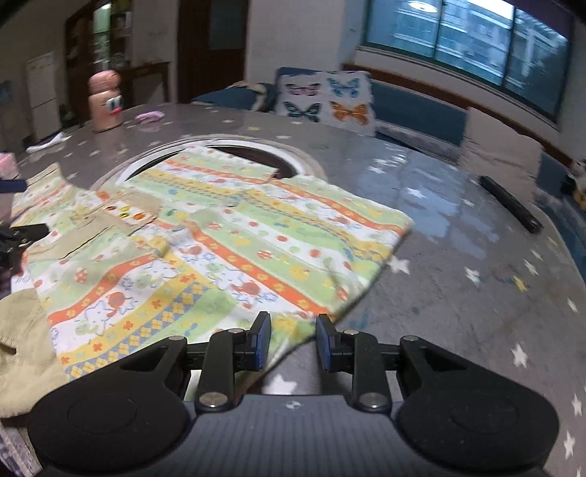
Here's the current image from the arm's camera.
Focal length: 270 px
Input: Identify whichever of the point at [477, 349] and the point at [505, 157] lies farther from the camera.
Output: The point at [505, 157]
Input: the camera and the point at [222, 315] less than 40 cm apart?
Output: Yes
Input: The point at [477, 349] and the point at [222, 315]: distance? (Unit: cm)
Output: 19.2 cm
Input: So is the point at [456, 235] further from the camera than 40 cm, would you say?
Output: No
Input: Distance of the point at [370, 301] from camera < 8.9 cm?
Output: No
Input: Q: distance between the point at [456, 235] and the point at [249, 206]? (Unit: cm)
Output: 23.9 cm
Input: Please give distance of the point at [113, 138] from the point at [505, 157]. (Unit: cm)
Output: 186.7 cm
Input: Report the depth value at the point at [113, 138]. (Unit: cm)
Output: 44.4 cm
